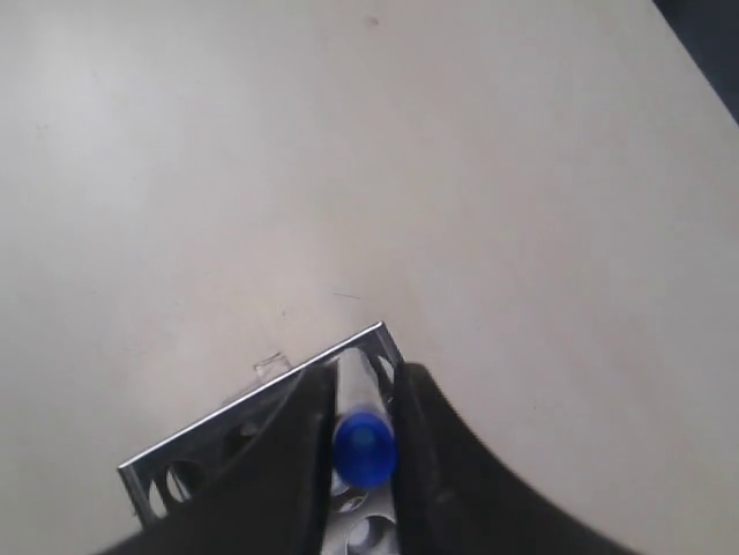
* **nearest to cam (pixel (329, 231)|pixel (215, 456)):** pixel (215, 456)
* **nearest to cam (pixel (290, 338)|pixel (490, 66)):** pixel (290, 338)
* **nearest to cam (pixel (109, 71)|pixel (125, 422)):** pixel (125, 422)
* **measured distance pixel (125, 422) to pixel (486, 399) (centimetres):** 19
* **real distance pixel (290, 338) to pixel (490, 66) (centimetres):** 22
